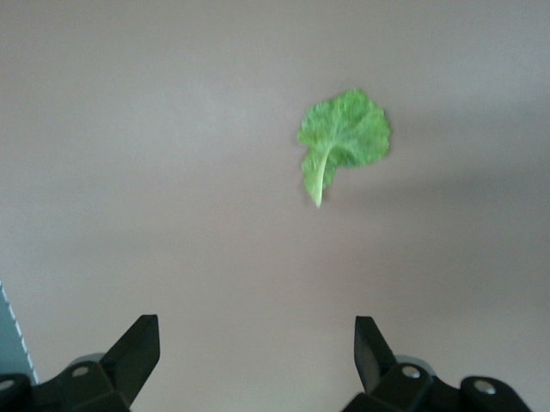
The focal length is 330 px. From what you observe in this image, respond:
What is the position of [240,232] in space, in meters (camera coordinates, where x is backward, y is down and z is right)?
(-0.560, 0.038, -0.063)

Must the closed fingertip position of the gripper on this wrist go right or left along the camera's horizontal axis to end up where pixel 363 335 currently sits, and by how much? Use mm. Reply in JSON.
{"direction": "right", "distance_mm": 45}

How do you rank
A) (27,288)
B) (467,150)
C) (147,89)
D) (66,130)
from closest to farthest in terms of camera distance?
(467,150), (147,89), (66,130), (27,288)

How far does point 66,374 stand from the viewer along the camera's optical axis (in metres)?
0.105

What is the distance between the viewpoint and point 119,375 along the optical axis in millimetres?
117

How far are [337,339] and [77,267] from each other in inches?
19.61

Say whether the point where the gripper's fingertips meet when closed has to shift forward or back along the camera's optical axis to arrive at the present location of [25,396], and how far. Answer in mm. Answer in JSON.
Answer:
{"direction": "back", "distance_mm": 63}

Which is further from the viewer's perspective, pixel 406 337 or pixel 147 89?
pixel 406 337

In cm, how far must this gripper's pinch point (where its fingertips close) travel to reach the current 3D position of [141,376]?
5.4

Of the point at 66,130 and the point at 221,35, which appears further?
the point at 66,130

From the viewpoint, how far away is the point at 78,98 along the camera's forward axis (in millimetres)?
540

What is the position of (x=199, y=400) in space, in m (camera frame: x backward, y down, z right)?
(-0.664, 0.383, -0.156)

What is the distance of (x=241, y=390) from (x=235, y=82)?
560mm

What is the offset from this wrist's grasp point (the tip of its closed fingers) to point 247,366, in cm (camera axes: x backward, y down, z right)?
(-46.3, 23.5, -4.8)

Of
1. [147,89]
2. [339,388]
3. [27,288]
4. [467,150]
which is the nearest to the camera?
[467,150]

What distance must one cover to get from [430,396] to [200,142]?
49.2cm

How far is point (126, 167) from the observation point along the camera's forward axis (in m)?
0.558

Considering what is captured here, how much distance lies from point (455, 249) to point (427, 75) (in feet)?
0.872

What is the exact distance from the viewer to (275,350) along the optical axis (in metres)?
0.609

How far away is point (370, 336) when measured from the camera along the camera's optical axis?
130mm

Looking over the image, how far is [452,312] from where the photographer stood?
54.4cm

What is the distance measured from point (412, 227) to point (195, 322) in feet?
1.373

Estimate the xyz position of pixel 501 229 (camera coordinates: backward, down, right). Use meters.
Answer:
(-0.501, 0.030, 0.340)

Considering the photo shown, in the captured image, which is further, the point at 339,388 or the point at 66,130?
the point at 339,388

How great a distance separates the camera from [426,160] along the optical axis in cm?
49.1

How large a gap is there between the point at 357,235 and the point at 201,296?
0.298m

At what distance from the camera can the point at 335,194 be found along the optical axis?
1.714 feet
